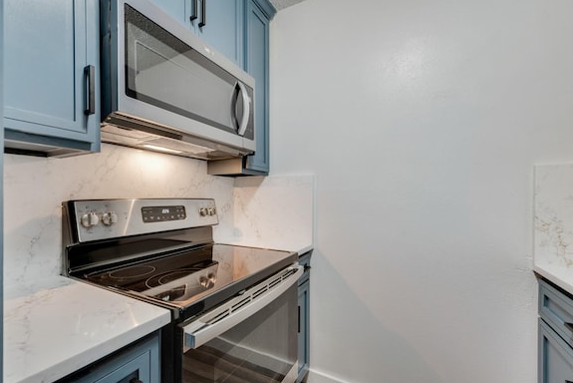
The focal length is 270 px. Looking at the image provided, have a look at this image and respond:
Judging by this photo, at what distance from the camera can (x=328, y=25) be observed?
63.3 inches

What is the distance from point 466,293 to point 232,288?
1110 millimetres

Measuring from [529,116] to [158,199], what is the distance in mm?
1671

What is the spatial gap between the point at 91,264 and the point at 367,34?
1.70 m

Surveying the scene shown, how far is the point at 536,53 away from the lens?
3.95 feet

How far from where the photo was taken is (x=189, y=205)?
4.67ft

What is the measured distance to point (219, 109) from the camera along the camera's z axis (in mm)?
1212

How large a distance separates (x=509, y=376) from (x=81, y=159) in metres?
2.01

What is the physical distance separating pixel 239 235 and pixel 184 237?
0.49m

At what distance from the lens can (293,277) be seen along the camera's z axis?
1249 millimetres

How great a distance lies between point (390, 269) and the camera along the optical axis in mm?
1441

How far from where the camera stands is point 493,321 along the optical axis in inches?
49.3

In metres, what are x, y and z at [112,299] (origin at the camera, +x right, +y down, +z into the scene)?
(-0.48, 0.30, 0.73)

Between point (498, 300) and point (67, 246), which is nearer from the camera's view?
point (67, 246)

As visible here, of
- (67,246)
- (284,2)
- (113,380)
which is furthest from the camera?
(284,2)

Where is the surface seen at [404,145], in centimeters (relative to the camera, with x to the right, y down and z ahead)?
(60, -24, 142)

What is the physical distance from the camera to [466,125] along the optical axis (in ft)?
4.28

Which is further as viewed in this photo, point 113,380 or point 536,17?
point 536,17

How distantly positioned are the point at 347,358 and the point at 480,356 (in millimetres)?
629

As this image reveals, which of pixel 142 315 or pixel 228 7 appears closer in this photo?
pixel 142 315

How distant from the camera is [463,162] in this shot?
1307 mm

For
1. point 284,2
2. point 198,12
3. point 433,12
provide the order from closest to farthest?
point 198,12, point 433,12, point 284,2

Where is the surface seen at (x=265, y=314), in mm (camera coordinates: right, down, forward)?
(-84, 480, 1063)
